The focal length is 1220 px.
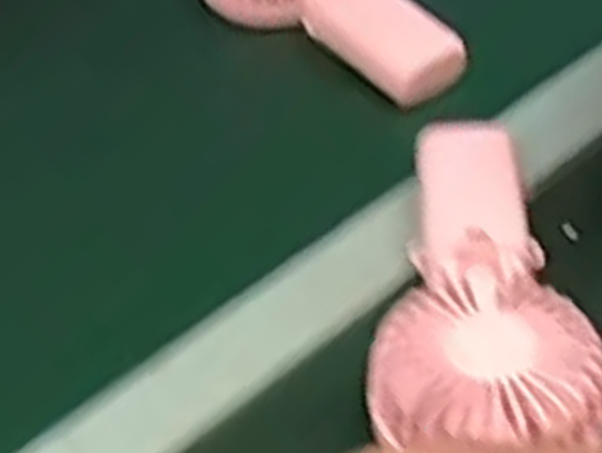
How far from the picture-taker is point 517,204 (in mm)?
513

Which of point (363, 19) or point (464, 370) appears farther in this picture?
point (363, 19)

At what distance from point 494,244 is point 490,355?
64 millimetres

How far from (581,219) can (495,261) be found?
7.5 cm

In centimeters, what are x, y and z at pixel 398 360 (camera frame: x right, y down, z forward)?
(3.6, 5.0, 45.1)

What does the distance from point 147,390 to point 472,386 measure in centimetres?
13.8

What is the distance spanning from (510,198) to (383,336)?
9.6 centimetres

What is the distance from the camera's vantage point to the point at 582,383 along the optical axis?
1.430 ft

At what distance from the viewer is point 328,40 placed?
64.5cm

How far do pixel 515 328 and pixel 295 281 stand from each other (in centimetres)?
11.7

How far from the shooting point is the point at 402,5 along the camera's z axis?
25.13 inches

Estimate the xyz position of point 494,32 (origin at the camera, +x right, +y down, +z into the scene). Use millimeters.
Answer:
(305, -305, 1947)

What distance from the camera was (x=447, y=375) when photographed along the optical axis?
1.453ft

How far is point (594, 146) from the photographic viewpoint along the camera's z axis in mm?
530

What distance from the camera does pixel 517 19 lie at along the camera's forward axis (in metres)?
1.903

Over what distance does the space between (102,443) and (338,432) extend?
94 mm

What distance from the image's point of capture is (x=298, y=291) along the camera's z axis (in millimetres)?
526

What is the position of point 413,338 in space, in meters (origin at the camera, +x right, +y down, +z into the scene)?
(0.042, 0.042, 0.455)

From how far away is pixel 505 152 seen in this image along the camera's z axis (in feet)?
1.745
